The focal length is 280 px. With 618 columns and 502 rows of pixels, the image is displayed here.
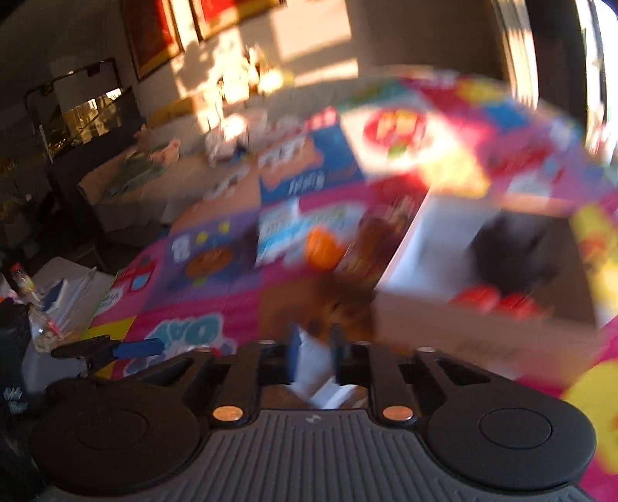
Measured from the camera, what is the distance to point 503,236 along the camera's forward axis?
23.4cm

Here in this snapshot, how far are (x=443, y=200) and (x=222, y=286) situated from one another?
1.019 ft

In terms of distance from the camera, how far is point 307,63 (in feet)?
4.324

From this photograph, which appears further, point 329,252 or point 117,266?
point 117,266

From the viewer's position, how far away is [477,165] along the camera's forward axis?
432mm

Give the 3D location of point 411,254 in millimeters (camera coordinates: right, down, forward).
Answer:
(106, -6, 295)

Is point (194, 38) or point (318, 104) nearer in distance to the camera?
point (318, 104)

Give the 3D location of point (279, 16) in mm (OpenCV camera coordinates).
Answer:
(-190, -1376, 1178)

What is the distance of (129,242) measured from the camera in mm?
1616

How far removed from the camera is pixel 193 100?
153.3cm

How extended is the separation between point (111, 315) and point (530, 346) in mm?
542

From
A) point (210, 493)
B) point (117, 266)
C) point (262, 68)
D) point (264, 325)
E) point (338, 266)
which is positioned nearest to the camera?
point (210, 493)

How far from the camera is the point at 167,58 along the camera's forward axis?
1606mm

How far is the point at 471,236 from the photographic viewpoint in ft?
1.095

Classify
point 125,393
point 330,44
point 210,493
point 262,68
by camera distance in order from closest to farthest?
point 210,493, point 125,393, point 330,44, point 262,68

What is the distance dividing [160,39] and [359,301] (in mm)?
2468

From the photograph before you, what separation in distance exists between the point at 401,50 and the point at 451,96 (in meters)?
0.885

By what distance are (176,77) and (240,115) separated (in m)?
1.069

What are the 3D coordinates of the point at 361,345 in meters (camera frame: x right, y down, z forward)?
(0.017, 0.029, 0.094)

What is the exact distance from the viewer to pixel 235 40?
136.8 centimetres

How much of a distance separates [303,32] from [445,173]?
1353 millimetres

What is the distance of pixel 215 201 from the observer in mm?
527

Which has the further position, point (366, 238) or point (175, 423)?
point (366, 238)
